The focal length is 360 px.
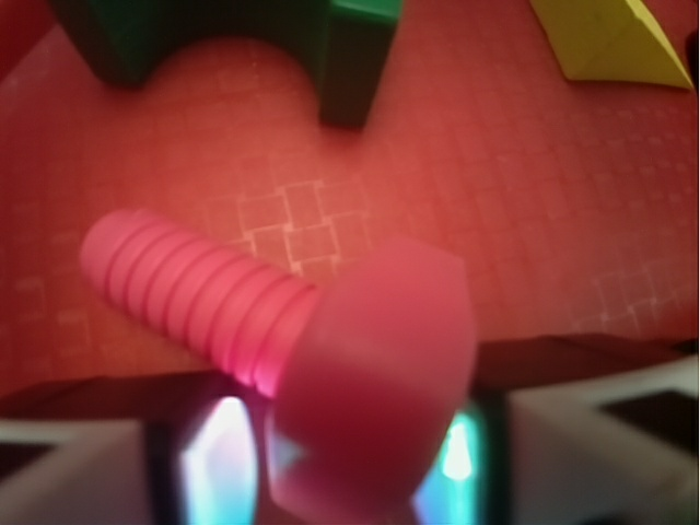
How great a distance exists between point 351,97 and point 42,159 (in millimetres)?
65

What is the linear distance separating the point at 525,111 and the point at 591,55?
20 millimetres

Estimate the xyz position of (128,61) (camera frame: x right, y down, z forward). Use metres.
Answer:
(-0.041, -0.041, 0.068)

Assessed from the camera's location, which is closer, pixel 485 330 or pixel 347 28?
pixel 347 28

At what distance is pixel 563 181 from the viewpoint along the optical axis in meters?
0.082

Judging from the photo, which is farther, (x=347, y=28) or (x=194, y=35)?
(x=194, y=35)

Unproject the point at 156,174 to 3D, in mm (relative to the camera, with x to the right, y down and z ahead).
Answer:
(-36, -19, 72)

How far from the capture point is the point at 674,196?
86 mm

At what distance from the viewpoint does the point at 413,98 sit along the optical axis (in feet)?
0.268

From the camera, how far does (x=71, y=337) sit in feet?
0.214

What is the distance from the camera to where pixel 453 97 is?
0.083 metres

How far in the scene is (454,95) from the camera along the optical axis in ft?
0.272

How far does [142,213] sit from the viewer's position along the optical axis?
0.069 metres

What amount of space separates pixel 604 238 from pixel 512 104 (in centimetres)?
3.9

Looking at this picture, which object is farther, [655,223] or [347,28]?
[655,223]

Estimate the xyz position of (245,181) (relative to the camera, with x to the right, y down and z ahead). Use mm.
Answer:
(-18, -18, 74)

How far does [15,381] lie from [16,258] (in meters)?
0.024

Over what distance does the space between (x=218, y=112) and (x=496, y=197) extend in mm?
64

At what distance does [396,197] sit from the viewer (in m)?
0.077

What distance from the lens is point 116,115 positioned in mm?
74

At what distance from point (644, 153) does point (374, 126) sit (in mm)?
73
